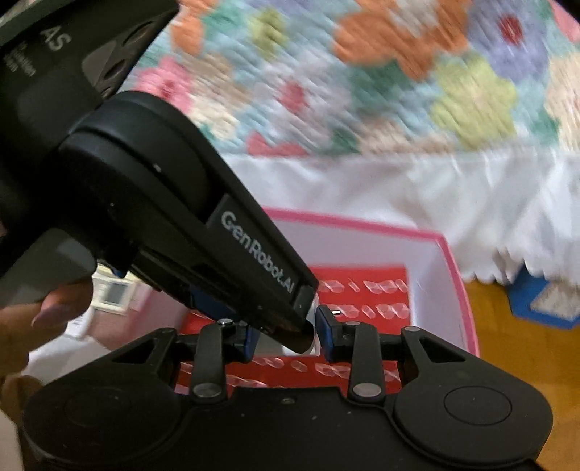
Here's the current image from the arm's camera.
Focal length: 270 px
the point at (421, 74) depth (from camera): 224 millimetres.
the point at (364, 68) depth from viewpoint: 241 millimetres.
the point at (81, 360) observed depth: 257 millimetres.
